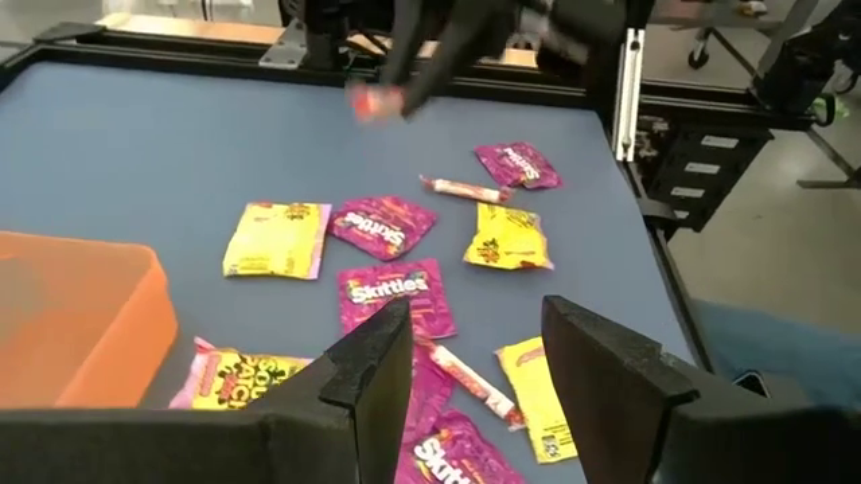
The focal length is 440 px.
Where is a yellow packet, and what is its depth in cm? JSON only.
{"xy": [276, 242], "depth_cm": 35.8}
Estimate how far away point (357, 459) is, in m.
0.062
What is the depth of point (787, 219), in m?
1.665
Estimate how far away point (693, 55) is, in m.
2.636
